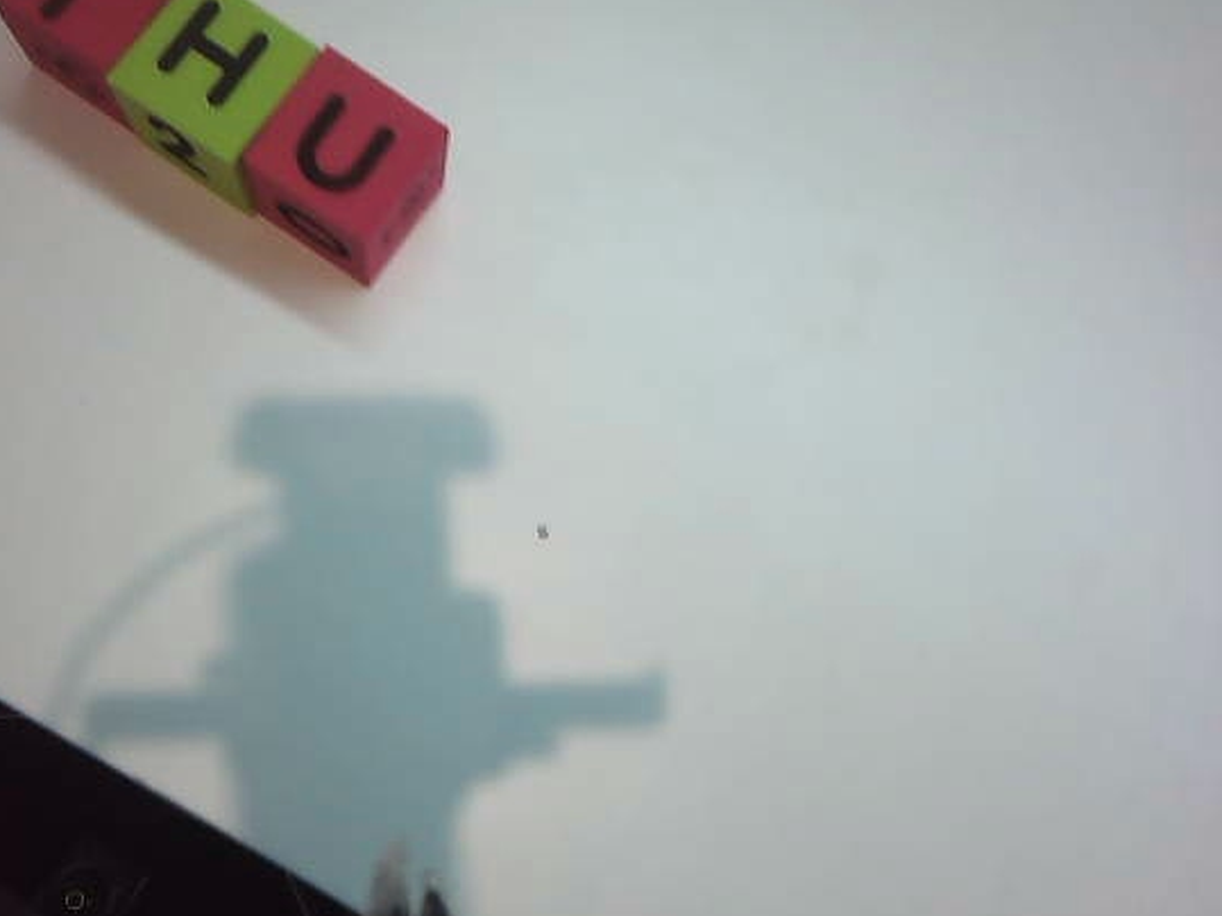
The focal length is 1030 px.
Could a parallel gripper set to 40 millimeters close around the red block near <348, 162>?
no
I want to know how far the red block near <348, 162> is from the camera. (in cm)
34.9 centimeters, roughly.
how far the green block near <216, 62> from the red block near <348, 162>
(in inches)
Approximately 2.1 inches.
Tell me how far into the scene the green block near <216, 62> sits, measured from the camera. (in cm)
34.7 centimeters or so.
